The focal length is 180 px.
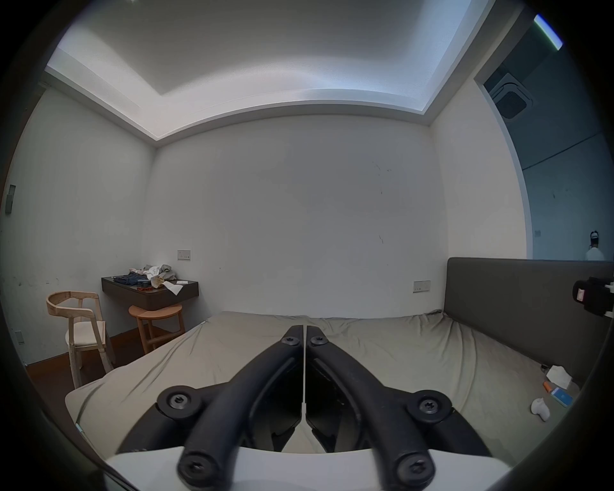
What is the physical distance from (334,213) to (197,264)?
1.341 meters

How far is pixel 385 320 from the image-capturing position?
1.312 m

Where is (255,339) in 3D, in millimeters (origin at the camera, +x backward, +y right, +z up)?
(-1006, -321, -575)

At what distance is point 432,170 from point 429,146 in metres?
0.287

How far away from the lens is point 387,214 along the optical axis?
4.616 feet

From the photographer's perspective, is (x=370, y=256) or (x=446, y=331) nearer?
(x=446, y=331)

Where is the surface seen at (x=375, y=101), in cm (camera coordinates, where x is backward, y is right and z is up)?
(-135.7, 67.9, 144.3)

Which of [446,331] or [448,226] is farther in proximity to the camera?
[448,226]

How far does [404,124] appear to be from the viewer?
141.5 centimetres

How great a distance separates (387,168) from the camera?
1.419 metres

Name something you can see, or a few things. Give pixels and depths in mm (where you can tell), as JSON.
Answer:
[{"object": "chair", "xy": [80, 326]}, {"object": "stool", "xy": [156, 318], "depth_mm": 870}]

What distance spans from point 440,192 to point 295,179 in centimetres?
135.3

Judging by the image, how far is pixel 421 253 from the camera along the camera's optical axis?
4.489 ft

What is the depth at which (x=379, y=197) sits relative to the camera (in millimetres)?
1417

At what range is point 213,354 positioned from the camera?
768mm

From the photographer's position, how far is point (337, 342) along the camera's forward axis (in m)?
0.997

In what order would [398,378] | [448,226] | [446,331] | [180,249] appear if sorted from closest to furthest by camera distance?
[398,378] < [446,331] < [448,226] < [180,249]

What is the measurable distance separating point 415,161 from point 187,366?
2.226m
